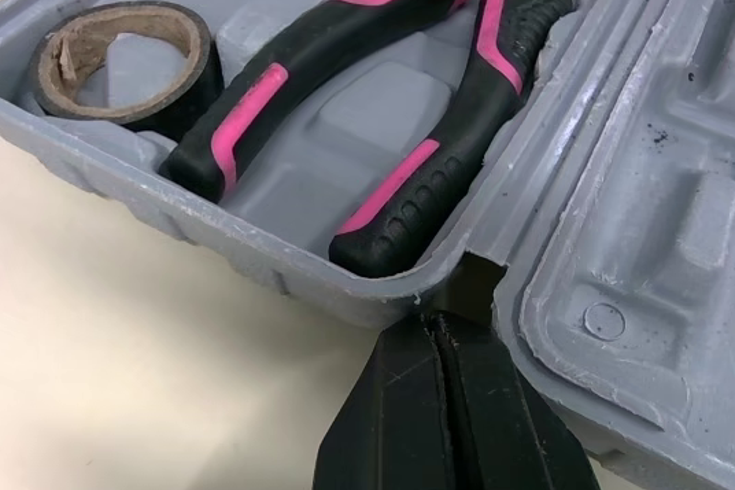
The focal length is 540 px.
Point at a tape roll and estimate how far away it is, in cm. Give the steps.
Location: (125, 51)
Edge pixels: (38, 45), (221, 81)
Span in pixels = sqrt((221 - 38)^2 + (81 - 45)^2) = 187 px
True span ≈ 4.4 cm
Depth = focal length * true span / span in pixels = 540 * 4.4 / 187 = 12.7 cm
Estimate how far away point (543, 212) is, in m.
0.099
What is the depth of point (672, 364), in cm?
9.7
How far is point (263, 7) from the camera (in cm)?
13.9
